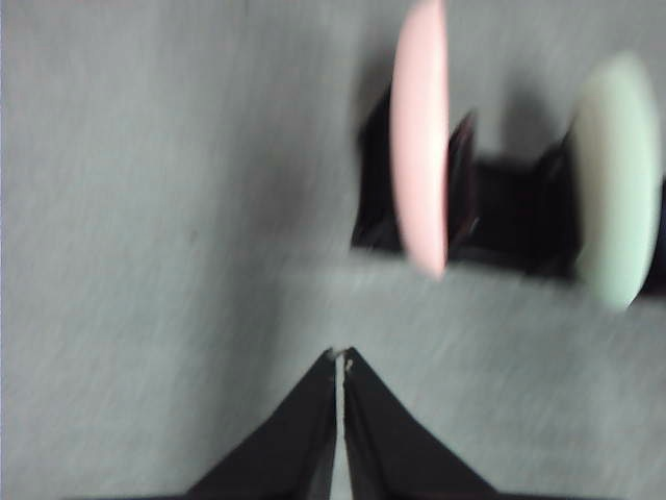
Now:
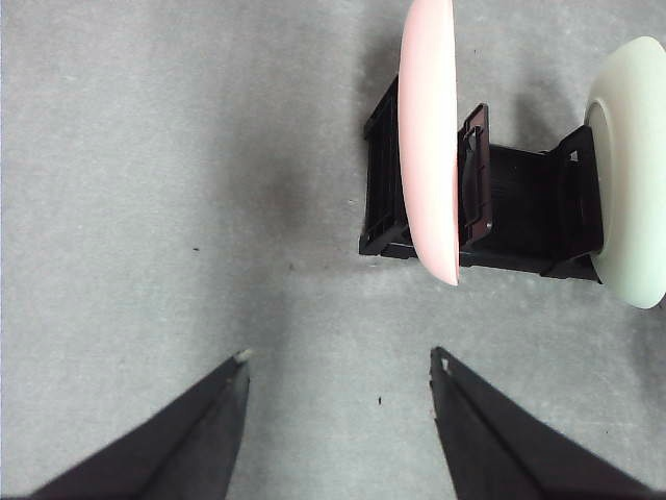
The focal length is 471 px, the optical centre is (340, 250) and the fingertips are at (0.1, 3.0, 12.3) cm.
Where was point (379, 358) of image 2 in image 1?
[367, 346]
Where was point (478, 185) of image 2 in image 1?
[465, 185]
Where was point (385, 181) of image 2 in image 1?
[377, 180]
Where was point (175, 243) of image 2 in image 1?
[174, 229]
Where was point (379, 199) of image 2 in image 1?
[371, 195]
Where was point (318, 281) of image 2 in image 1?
[311, 270]
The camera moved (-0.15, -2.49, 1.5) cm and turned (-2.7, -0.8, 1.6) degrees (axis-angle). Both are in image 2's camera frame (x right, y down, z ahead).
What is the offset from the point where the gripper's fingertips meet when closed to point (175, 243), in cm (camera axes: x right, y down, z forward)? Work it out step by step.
Match in image 1: (174, 229)
Lens distortion: small
With the camera's turn undone = (174, 229) rotated by (2.7, 0.8, -1.6) degrees = (180, 211)
Disparity in y = 211 - 243 = -32 px
Pixels from centre = 211 - 250 = -39 px
Depth = (focal length · move down - pixels from centre · move ahead) / disparity = (471 · (-2.49) - (-39) · 1.5) / (-32) = (-1172.79 - (-58.5)) / (-32) = -1114.29 / (-32) = 34.8 cm
Right of the camera = (x - centre x) · depth / focal length = (175 - 340) · 34.8 / 471 = -12.2 cm
Down from the camera = (y - centre y) · depth / focal length = (243 - 250) · 34.8 / 471 = -0.5 cm
Offset = (right, down, depth) - fingertips = (-12.2, -0.5, 34.8) - (0.1, 3.0, 12.3) = (-12.3, -3.5, 22.5) cm
Between the fingers? no
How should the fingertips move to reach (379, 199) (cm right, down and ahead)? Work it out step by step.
Match in image 1: (371, 195)
Lens distortion: small
With the camera's turn undone = (371, 195) rotated by (2.7, 0.8, -1.6) degrees = (376, 171)
Disparity in y = 171 - 199 = -28 px
Pixels from centre = 171 - 250 = -79 px
Depth = (focal length · move down - pixels from centre · move ahead) / disparity = (471 · (-2.49) - (-79) · 1.5) / (-28) = (-1172.79 - (-118.5)) / (-28) = -1054.29 / (-28) = 37.7 cm
Right of the camera = (x - centre x) · depth / focal length = (379 - 340) · 37.7 / 471 = 3.1 cm
Down from the camera = (y - centre y) · depth / focal length = (199 - 250) · 37.7 / 471 = -4.1 cm
Offset = (right, down, depth) - fingertips = (3.1, -4.1, 37.7) - (0.1, 3.0, 12.3) = (3.0, -7.1, 25.4) cm
Between the fingers? no
